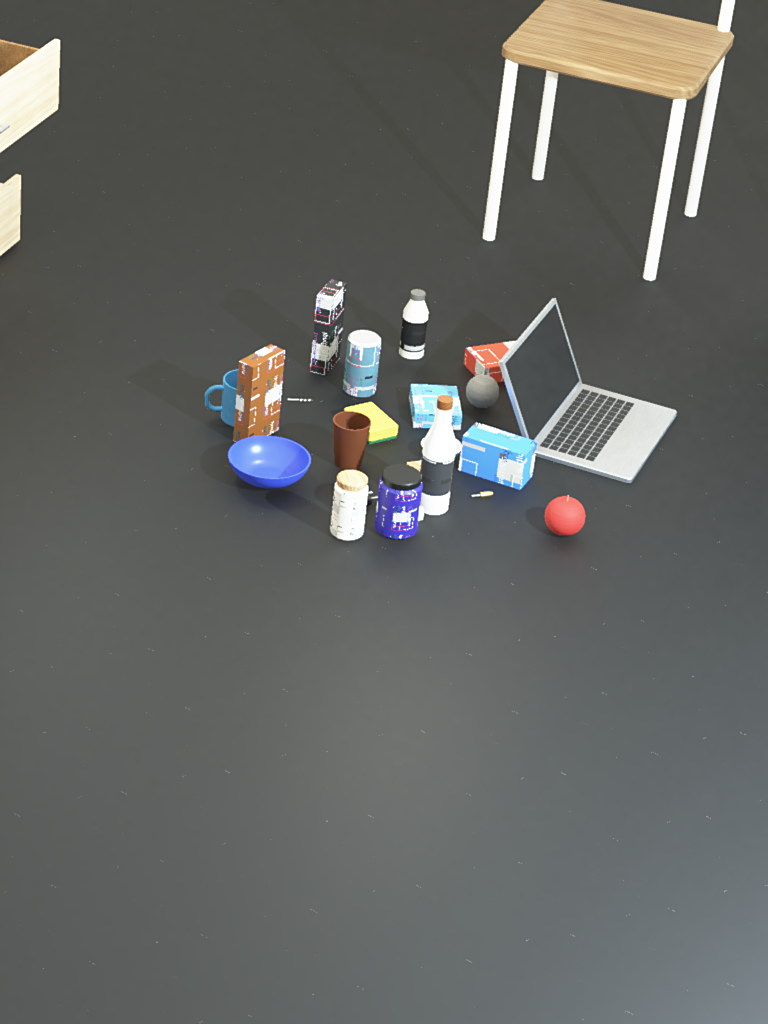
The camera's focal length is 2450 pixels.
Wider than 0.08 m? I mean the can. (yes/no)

no

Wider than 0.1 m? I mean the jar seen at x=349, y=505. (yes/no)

no

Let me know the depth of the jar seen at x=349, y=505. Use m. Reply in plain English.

It's roughly 4.40 m from the lens.

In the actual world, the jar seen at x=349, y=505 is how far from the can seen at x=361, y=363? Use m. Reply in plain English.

Straight line: 0.53 m.

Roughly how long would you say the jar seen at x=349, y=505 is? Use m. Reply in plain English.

0.13 m or so.

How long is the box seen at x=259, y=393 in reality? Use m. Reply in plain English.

That's around 0.17 m.

